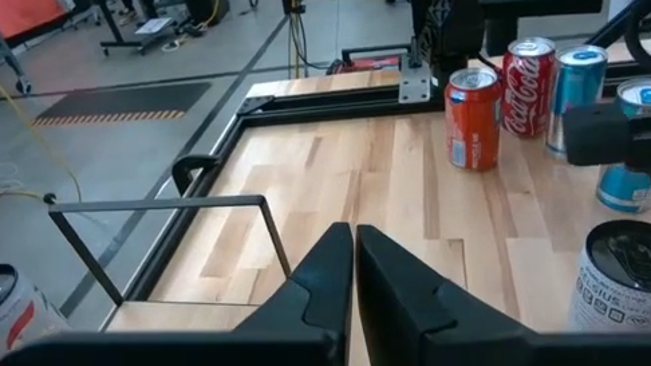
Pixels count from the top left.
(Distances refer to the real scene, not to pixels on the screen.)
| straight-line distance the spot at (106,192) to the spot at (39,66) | 3.18 m |
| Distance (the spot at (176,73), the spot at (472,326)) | 3.86 m |
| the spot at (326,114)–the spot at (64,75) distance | 4.33 m |
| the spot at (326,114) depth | 0.75 m |
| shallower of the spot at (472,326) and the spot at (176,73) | The spot at (472,326) |
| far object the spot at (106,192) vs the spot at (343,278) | The spot at (106,192) |
